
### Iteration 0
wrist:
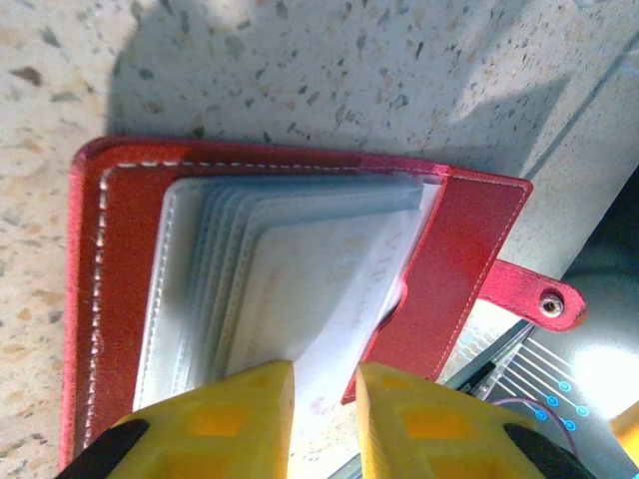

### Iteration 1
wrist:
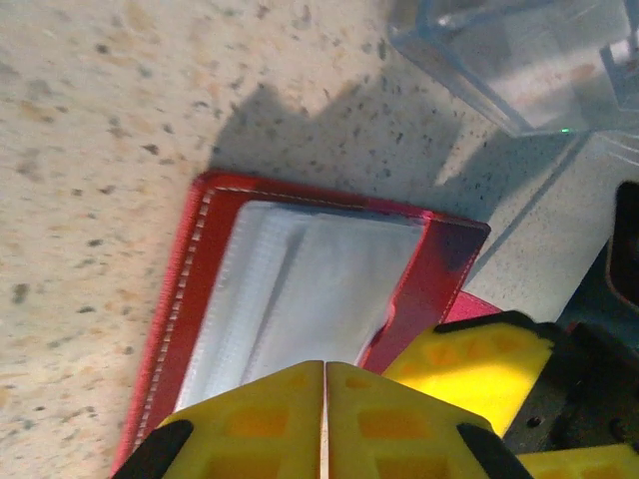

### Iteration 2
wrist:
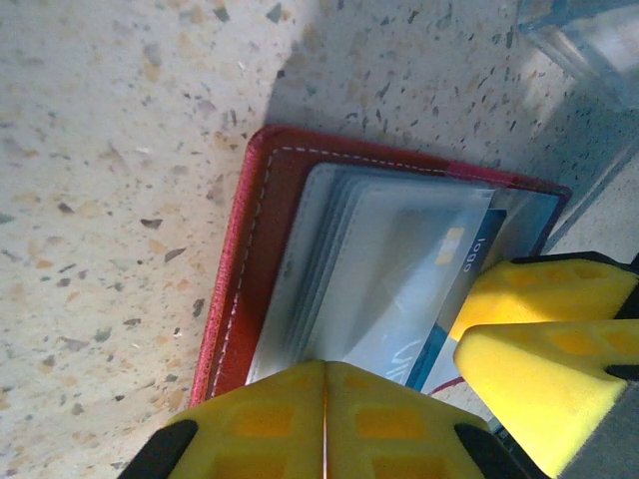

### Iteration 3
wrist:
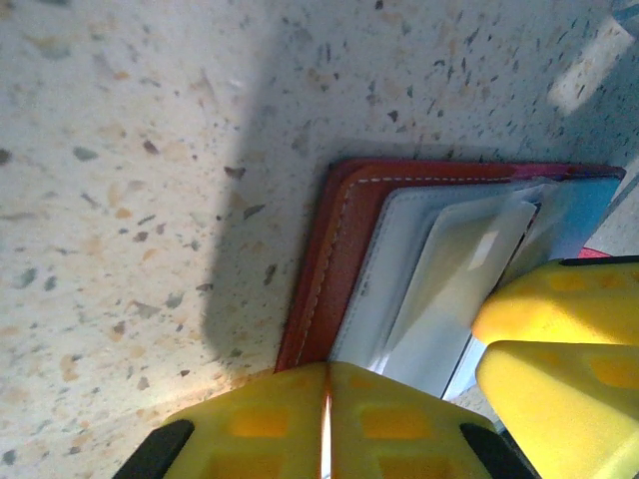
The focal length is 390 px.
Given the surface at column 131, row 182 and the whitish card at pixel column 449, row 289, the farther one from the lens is the whitish card at pixel column 449, row 289.
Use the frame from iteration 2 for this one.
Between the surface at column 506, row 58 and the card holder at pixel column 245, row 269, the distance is 85 mm.
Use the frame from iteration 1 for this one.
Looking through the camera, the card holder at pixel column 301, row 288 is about 107 mm away.
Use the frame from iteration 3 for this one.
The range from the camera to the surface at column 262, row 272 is 69 mm.
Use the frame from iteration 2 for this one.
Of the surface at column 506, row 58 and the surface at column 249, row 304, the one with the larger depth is the surface at column 506, row 58.
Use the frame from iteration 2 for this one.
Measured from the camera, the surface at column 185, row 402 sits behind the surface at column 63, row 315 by 27 mm.
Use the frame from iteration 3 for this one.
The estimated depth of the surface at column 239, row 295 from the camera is 68 mm.
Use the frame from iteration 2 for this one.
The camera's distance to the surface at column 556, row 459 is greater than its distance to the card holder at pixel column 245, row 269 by 30 mm.
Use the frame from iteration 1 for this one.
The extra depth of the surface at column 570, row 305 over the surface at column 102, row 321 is 508 mm.
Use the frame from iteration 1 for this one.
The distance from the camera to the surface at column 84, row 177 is 69 mm.
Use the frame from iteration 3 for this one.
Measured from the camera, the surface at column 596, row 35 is 99 mm away.
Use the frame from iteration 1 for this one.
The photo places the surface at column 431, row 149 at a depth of 137 mm.
